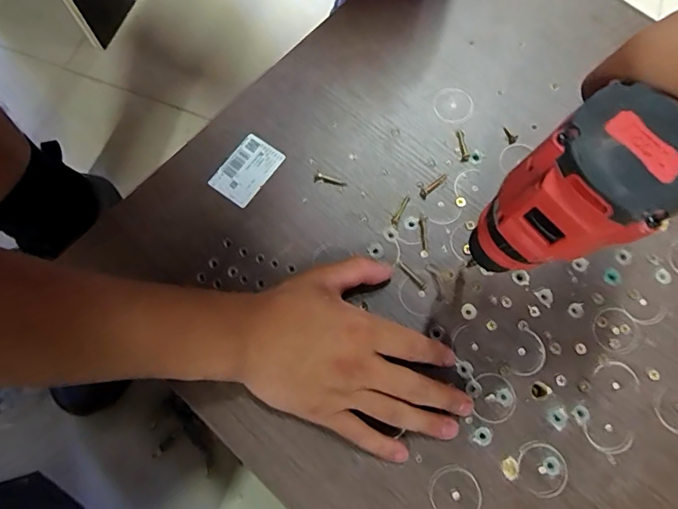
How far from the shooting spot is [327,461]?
335mm

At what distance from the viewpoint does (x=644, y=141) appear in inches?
7.05

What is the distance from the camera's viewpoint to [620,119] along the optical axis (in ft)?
0.593

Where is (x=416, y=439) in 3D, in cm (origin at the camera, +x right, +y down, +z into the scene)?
(5.7, 13.6, 34.2)

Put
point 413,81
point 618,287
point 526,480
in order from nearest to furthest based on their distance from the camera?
point 526,480 → point 618,287 → point 413,81

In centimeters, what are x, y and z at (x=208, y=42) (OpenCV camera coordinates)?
(-20.5, -33.2, 71.8)

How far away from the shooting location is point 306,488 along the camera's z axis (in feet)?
1.081

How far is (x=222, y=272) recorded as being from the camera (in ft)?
1.233

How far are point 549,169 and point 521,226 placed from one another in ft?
0.126

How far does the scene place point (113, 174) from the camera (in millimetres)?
623

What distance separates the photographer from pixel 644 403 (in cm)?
35.2

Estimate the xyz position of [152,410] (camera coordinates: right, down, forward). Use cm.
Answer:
(-22.2, 18.6, 54.3)

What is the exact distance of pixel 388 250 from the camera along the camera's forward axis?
0.382 m

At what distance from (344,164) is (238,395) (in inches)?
8.26

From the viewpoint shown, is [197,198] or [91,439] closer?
[197,198]

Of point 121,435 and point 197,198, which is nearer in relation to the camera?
point 197,198

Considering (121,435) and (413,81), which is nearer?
(413,81)

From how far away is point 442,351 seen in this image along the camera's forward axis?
0.342 metres

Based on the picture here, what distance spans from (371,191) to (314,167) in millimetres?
53

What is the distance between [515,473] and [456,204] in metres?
0.210

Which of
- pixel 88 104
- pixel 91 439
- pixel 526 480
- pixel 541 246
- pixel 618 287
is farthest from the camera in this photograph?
pixel 88 104

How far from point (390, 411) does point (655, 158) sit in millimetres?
220

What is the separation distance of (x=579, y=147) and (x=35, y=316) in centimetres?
25.9
